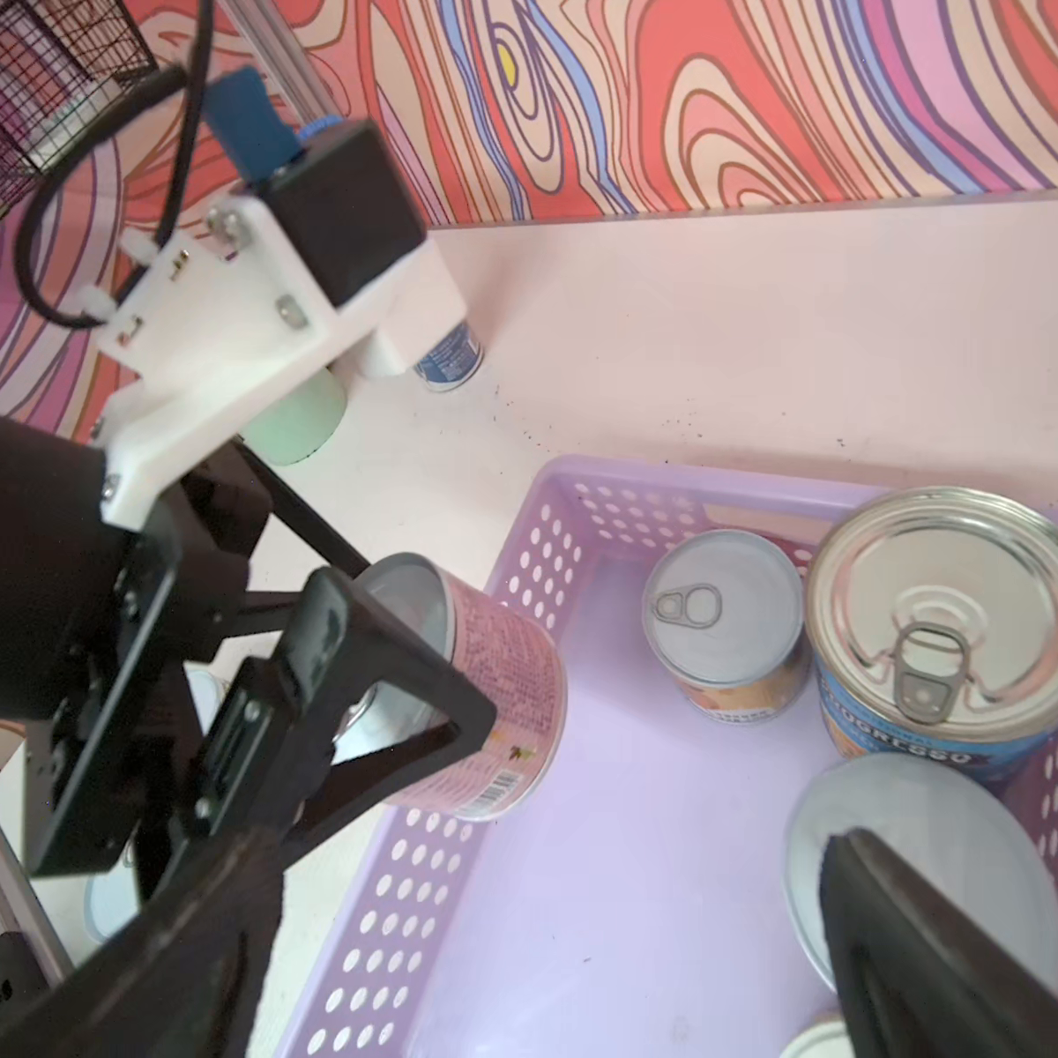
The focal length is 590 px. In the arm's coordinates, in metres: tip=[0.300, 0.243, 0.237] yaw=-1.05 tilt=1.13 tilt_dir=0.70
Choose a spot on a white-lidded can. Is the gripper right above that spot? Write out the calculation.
White-lidded can: pixel (721, 597)
Going straight down, the gripper lands at: (744, 946)
Gap right in the picture ≈ 0.019 m, ignoring height (the point only appears left of the landing spot because of the viewpoint)
Gap up in the picture ≈ 0.130 m
Picture right, in the arm's axes = (cos(yaw), sin(yaw)) = (cos(-1.05), sin(-1.05)) = (0.498, -0.867)
Picture up, in the arm's axes = (-sin(yaw), cos(yaw)) = (0.867, 0.498)
Move = gap right × picture right + gap up × picture up = 0.019 × (0.498, -0.867) + 0.130 × (0.867, 0.498) = (0.122, 0.048) m
Target = tip + move = (0.300, 0.243) + (0.122, 0.048) = (0.422, 0.291) m
Distance to move = √(0.122² + 0.048²) = 0.131 m
Lined up (within 0.02 m)? 0.131 ≥ 0.02, so no
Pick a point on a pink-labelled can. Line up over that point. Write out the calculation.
Pink-labelled can: pixel (486, 637)
Going straight down, the gripper lands at: (744, 946)
Gap right in the picture ≈ -0.055 m
Gap up in the picture ≈ 0.077 m
Picture right, in the arm's axes = (cos(yaw), sin(yaw)) = (cos(-1.05), sin(-1.05)) = (0.498, -0.867)
Picture up, in the arm's axes = (-sin(yaw), cos(yaw)) = (0.867, 0.498)
Move = gap right × picture right + gap up × picture up = -0.055 × (0.498, -0.867) + 0.077 × (0.867, 0.498) = (0.039, 0.086) m
Target = tip + move = (0.300, 0.243) + (0.039, 0.086) = (0.339, 0.329) m
Distance to move = √(0.039² + 0.086²) = 0.094 m
Lined up before the move (within 0.02 m)? 0.094 ≥ 0.02, so no
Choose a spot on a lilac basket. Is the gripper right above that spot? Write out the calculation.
Lilac basket: pixel (580, 927)
Going straight down, the gripper lands at: (744, 946)
Gap right in the picture ≈ -0.079 m
Gap up in the picture ≈ 0.009 m
Picture right, in the arm's axes = (cos(yaw), sin(yaw)) = (cos(-1.05), sin(-1.05)) = (0.498, -0.867)
Picture up, in the arm's axes = (-sin(yaw), cos(yaw)) = (0.867, 0.498)
Move = gap right × picture right + gap up × picture up = -0.079 × (0.498, -0.867) + 0.009 × (0.867, 0.498) = (-0.032, 0.073) m
Target = tip + move = (0.300, 0.243) + (-0.032, 0.073) = (0.268, 0.316) m
Distance to move = √((-0.032)² + 0.073²) = 0.080 m
Lined up (within 0.02 m)? 0.080 ≥ 0.02, so no
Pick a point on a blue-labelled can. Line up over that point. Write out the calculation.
Blue-labelled can: pixel (956, 600)
Going straight down, the gripper lands at: (744, 946)
Gap right in the picture ≈ 0.100 m
Gap up in the picture ≈ 0.086 m
Picture right, in the arm's axes = (cos(yaw), sin(yaw)) = (cos(-1.05), sin(-1.05)) = (0.498, -0.867)
Picture up, in the arm's axes = (-sin(yaw), cos(yaw)) = (0.867, 0.498)
Move = gap right × picture right + gap up × picture up = 0.100 × (0.498, -0.867) + 0.086 × (0.867, 0.498) = (0.124, -0.044) m
Target = tip + move = (0.300, 0.243) + (0.124, -0.044) = (0.424, 0.199) m
Distance to move = √(0.124² + (-0.044)²) = 0.132 m
Lined up before the move (within 0.02 m)? 0.132 ≥ 0.02, so no
